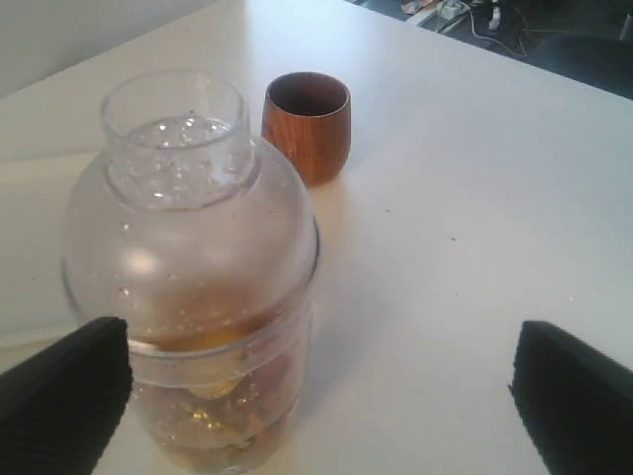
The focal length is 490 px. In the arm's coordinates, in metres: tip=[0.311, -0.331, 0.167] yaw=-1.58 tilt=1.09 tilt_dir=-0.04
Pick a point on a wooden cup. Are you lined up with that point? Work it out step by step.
Wooden cup: pixel (307, 123)
Spot straight below the gripper: below the image
Gap right in the image ≈ -0.001 m
Gap up in the image ≈ 0.238 m
Image right, in the arm's axes = (cos(yaw), sin(yaw)) = (cos(-1.58), sin(-1.58)) = (-0.009, -1.000)
Image up, in the arm's axes = (-sin(yaw), cos(yaw)) = (1.000, -0.009)
Move = gap right × image right + gap up × image up = -0.001 × (-0.009, -1.000) + 0.238 × (1.000, -0.009) = (0.238, -0.001) m
Goal = tip + move = (0.311, -0.331) + (0.238, -0.001) = (0.549, -0.332) m
Length of the move = √(0.238² + (-0.001)²) = 0.238 m
Lined up (within 0.02 m)? 0.238 ≥ 0.02, so no
